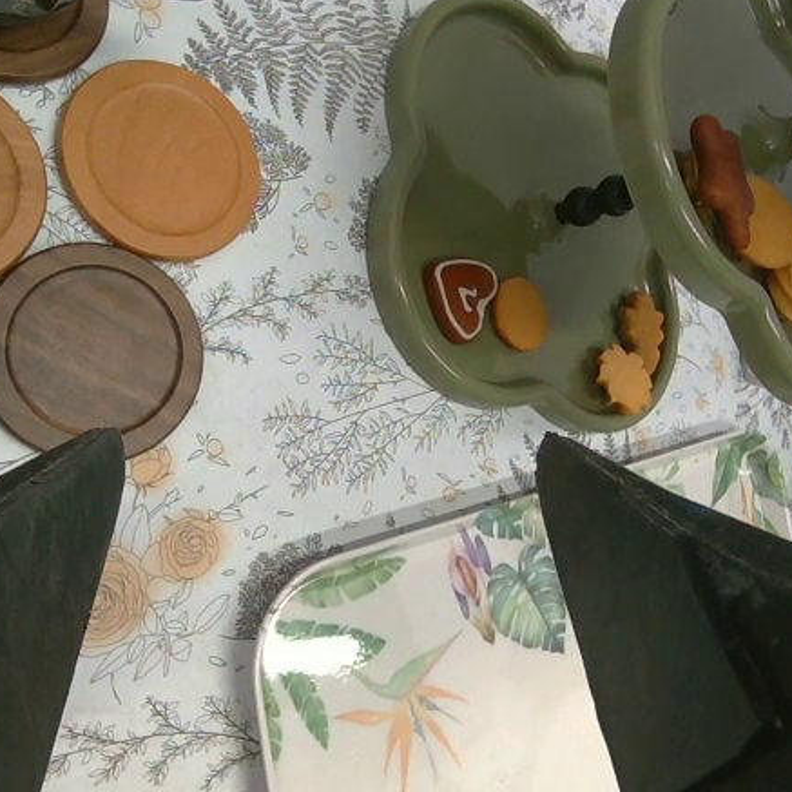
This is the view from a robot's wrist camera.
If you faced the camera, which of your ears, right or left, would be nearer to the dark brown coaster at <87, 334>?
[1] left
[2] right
2
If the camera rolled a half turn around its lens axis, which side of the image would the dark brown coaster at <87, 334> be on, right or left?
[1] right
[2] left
1
